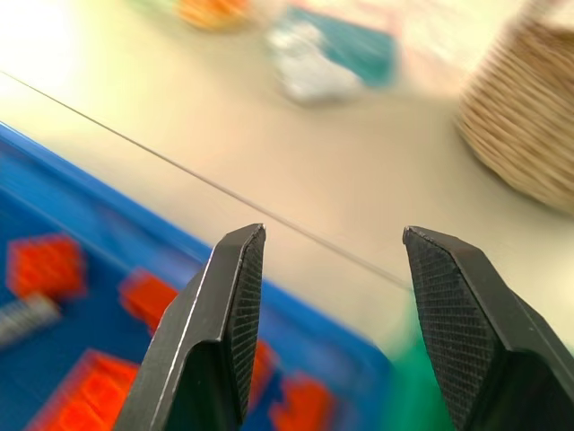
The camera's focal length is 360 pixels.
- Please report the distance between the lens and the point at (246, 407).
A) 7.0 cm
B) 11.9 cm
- A
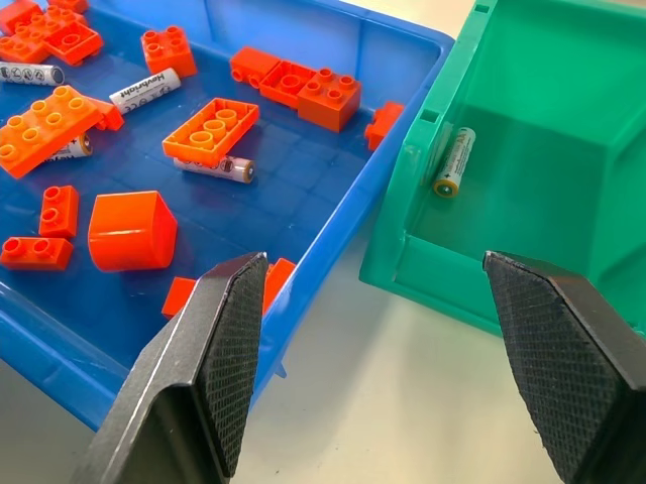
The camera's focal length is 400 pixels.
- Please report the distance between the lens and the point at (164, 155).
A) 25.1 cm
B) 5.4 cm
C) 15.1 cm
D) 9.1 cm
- A
